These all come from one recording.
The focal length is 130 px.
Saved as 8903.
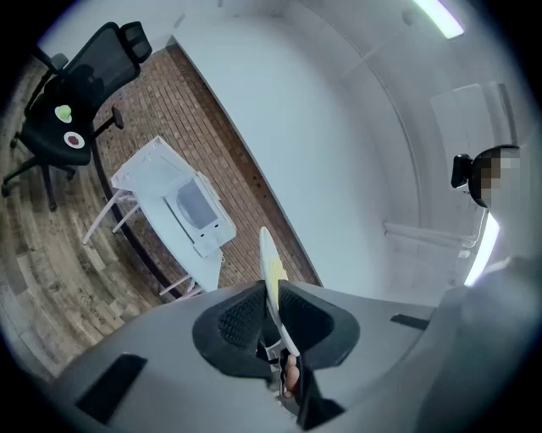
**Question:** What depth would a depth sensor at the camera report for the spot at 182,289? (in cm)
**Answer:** 109

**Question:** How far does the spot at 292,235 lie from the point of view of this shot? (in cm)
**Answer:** 133

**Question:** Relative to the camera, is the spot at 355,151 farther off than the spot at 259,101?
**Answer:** yes

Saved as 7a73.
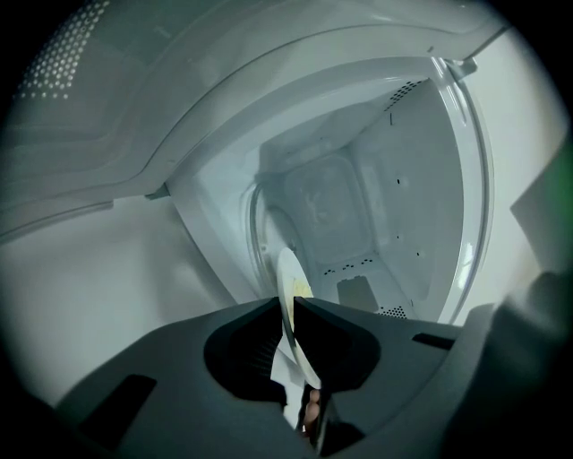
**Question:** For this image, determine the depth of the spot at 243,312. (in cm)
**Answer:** 7

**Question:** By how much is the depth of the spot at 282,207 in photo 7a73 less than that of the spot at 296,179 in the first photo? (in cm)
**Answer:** 84

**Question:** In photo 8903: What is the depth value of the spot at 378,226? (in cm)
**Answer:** 153

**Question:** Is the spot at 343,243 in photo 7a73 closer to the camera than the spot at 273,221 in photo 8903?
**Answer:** yes

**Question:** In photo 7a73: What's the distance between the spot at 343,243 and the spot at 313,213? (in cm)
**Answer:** 11

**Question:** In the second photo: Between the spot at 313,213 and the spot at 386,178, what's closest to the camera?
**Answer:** spot at 386,178

